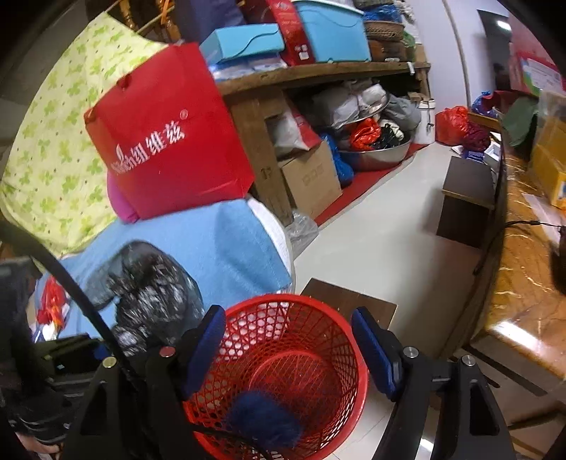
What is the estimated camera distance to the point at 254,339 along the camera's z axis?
334mm

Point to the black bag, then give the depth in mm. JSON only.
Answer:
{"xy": [152, 293], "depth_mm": 150}

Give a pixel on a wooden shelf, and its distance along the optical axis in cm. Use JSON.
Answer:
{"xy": [317, 74], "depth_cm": 57.2}

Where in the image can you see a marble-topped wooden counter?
[524, 283]

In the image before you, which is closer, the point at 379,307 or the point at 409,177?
the point at 379,307

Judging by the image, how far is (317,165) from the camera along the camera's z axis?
0.885 meters

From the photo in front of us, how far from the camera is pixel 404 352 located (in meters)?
0.072

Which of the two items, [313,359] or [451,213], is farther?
[451,213]

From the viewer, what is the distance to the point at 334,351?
27.3 cm

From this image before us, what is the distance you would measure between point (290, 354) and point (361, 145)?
1.059 m

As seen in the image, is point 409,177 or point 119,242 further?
point 409,177

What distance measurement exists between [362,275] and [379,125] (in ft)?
2.774

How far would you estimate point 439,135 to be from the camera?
3.927 feet

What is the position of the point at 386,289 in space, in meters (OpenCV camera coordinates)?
(0.318, 0.124, 0.638)

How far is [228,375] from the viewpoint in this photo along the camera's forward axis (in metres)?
0.303

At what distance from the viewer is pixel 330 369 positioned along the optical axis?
293mm

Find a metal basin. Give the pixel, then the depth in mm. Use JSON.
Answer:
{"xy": [375, 155], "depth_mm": 1043}

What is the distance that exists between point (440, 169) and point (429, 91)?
0.937 metres

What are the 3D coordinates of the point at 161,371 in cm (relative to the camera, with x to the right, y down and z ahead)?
(-4.5, 4.4, 6.0)

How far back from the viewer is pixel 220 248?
1.082 ft

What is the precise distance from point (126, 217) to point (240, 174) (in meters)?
0.446
